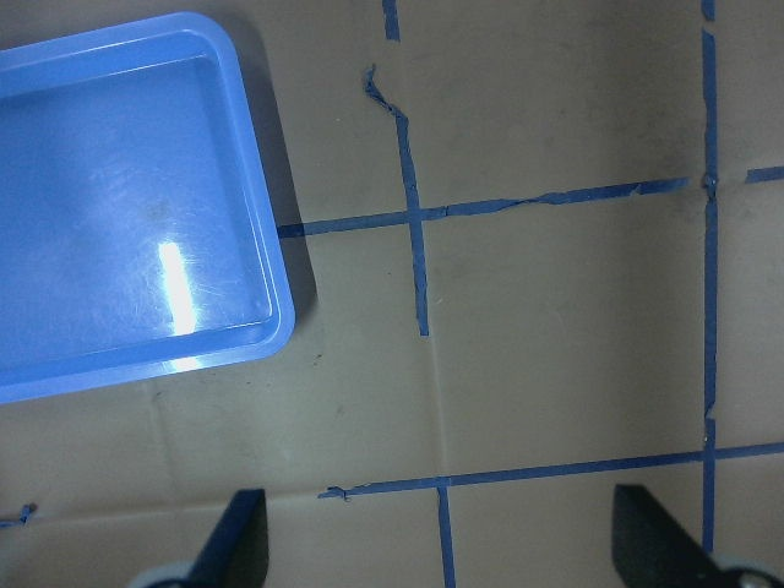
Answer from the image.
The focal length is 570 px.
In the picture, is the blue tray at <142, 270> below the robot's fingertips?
No

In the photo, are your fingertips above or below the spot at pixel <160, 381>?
Below

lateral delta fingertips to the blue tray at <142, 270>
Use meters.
Left 0.225 meters

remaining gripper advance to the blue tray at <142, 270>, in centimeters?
Approx. 32.2 centimeters

